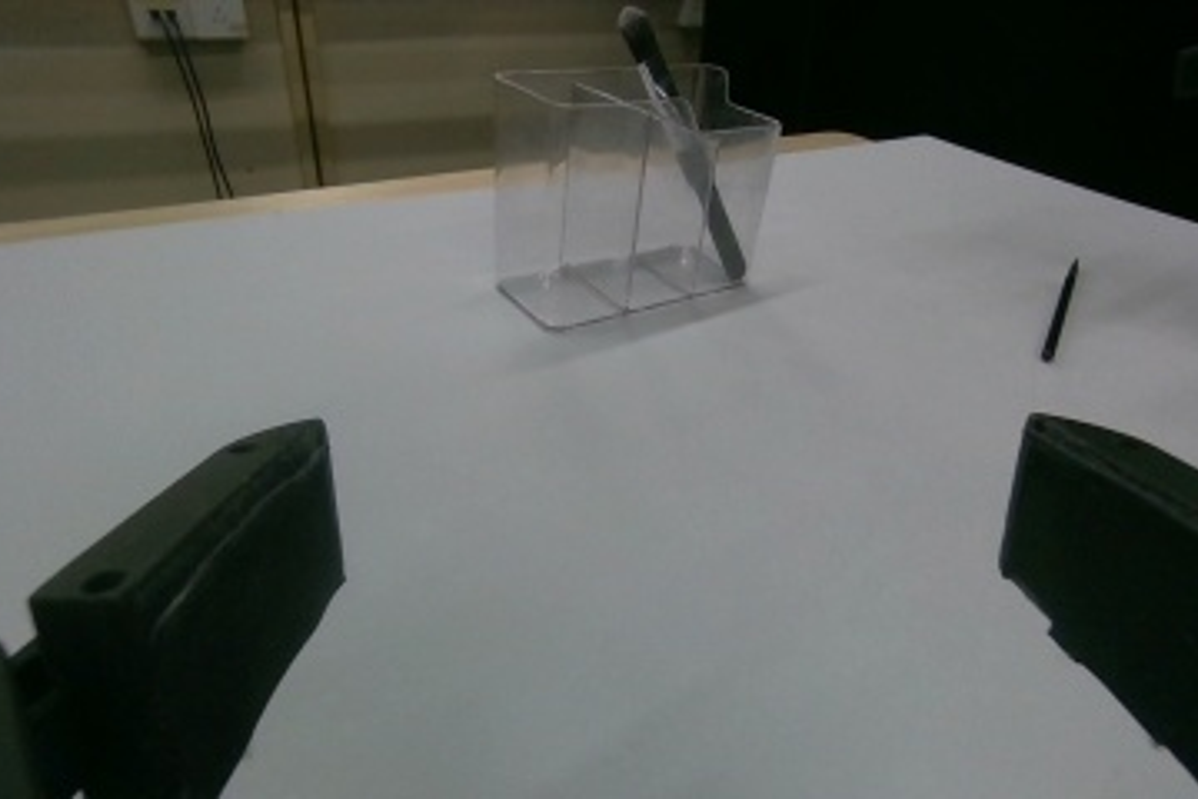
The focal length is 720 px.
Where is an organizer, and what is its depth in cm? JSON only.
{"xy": [627, 201], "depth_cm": 31.4}
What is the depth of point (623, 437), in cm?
27.3
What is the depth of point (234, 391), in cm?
27.6
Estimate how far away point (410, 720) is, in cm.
17.4
